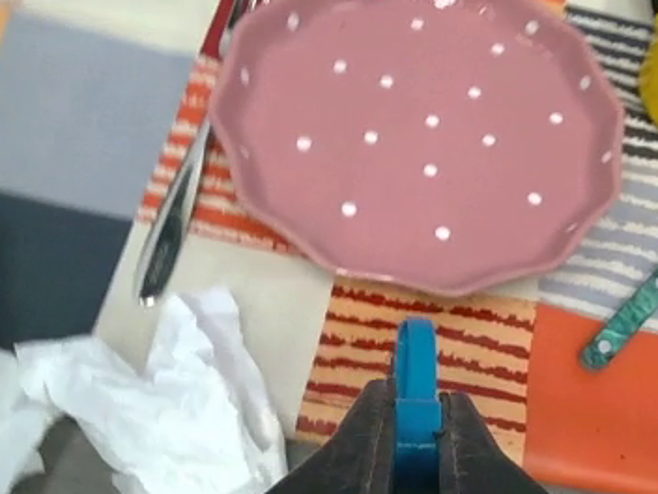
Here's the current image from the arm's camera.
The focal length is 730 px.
(1) Estimate the distance that separates the spot at (599, 268) and the spot at (481, 259). [cm]
Solution: 6 cm
(2) What is the distance between the camera and the spot at (498, 466)? [cm]
Solution: 10 cm
(3) I'd like the distance from the camera to the spot at (309, 100). [cm]
Solution: 36 cm
(4) How far is the spot at (565, 217) located from the spot at (309, 100)? [cm]
Solution: 13 cm
(5) Compute the depth of the spot at (599, 268) in camera coordinates. [cm]
Solution: 33 cm
(6) Measure how far the spot at (640, 384) and the spot at (498, 466) are from each other. [cm]
Solution: 24 cm
(7) depth of the spot at (640, 384)
[cm]
Solution: 30 cm
